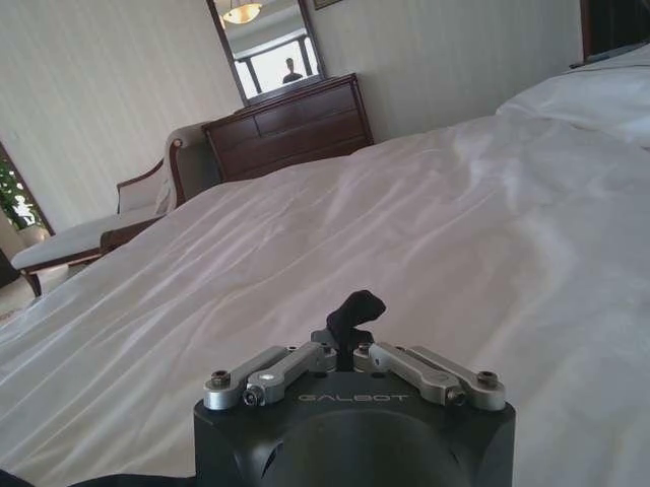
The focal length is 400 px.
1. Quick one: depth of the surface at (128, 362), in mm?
approximately 449 mm
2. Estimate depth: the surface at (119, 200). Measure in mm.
approximately 3571 mm
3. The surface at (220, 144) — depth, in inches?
approximately 114.0 in
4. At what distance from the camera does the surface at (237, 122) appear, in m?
approximately 2.817 m
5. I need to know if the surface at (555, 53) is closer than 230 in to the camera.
yes
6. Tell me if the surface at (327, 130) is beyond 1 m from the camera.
yes
